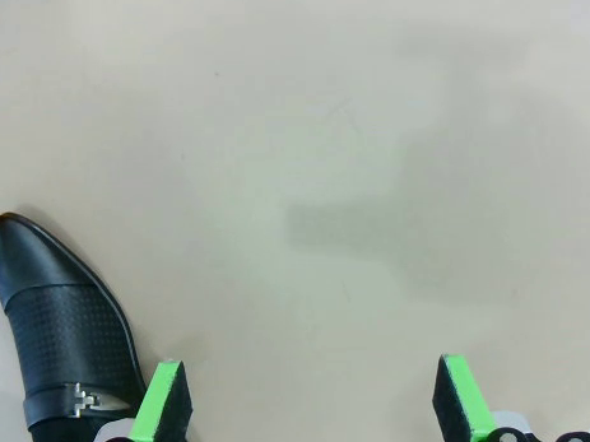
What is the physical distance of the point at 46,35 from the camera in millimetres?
308

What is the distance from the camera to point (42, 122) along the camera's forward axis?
321 mm

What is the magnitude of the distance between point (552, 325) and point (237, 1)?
0.313 m

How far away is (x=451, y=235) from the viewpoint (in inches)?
11.40

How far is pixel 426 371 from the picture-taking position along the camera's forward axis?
0.309 metres

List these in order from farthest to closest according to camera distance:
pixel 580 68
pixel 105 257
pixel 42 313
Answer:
pixel 105 257
pixel 42 313
pixel 580 68

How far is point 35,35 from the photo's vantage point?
1.016ft

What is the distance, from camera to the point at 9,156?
0.331m

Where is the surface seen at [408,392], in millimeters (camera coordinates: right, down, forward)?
(82, 125, 314)

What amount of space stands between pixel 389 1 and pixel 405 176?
0.114 meters

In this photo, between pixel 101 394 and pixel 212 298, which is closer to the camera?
pixel 101 394

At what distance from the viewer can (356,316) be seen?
1.015 feet

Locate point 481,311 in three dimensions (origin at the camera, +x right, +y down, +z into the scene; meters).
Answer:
(0.127, 0.061, 0.295)

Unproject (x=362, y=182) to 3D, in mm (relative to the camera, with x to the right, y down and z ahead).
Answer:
(43, -25, 293)

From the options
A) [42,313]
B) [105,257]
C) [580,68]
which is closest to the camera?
[580,68]

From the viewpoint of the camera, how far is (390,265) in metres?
0.300

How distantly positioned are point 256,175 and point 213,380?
6.29 inches

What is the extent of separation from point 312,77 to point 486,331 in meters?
0.209

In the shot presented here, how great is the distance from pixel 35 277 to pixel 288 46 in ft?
0.791

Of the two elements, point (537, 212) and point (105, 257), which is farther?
point (105, 257)

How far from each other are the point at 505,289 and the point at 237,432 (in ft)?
0.761

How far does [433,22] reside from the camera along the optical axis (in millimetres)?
267

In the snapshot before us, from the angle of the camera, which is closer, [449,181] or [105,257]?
[449,181]
